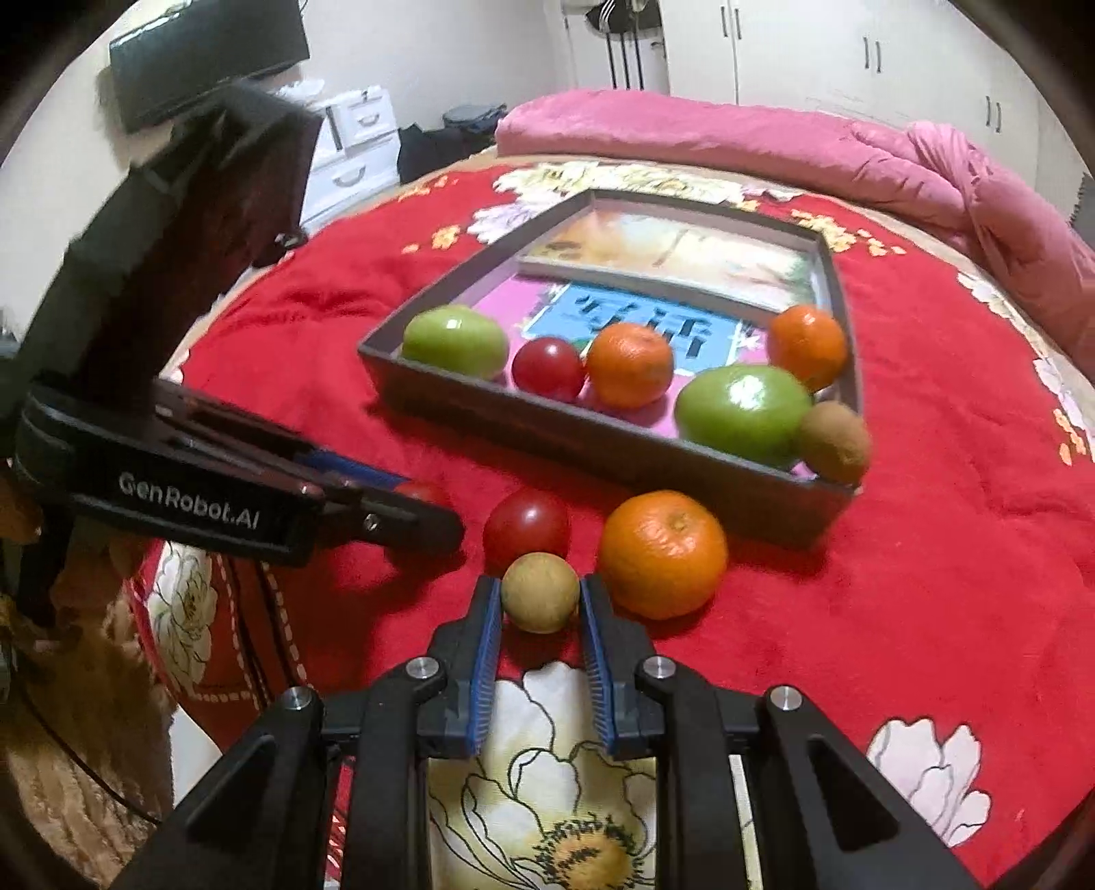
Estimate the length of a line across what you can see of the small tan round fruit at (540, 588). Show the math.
Real size ~ 2.3 cm
Edges: (534, 633), (545, 552)
Apparent size = sqrt((545 - 534)**2 + (633 - 552)**2) = 82 px
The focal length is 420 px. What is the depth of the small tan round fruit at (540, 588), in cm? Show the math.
Distance = focal length * real size / apparent size = 420 * 2.3 / 82 = 11.8 cm
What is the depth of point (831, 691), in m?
0.096
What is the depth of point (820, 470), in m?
0.109
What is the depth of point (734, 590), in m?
0.129
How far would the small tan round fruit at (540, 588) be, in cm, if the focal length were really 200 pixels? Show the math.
Distance = focal length * real size / apparent size = 200 * 2.3 / 82 = 5.6 cm
